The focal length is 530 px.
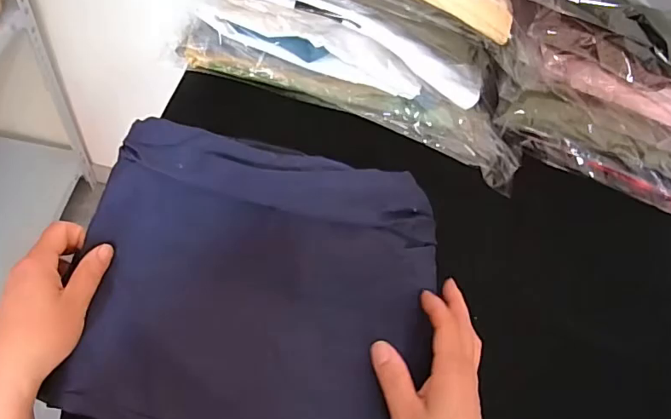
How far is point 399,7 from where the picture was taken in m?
0.454

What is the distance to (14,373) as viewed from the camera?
0.277 meters

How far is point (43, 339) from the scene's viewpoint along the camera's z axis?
29.6 centimetres

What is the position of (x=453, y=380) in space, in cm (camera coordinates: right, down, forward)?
(8.7, 11.8, 35.2)

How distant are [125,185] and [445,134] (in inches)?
12.28

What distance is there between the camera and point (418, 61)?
1.625 feet

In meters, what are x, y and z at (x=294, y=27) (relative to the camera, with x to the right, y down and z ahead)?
(-0.034, -0.173, 0.479)

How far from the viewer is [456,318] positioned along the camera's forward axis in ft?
1.275

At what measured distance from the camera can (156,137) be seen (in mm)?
369

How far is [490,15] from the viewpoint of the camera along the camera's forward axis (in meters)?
0.429

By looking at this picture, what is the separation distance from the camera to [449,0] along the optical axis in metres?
0.426

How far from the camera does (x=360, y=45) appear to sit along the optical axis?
0.488 meters

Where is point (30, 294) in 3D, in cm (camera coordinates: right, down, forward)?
(-20.3, 5.4, 30.4)
